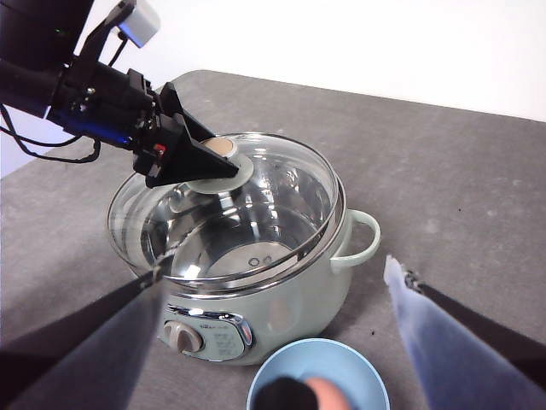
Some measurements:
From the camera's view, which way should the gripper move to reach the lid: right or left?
left
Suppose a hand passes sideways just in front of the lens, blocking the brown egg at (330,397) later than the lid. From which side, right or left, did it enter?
left
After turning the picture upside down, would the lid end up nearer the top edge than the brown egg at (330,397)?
no
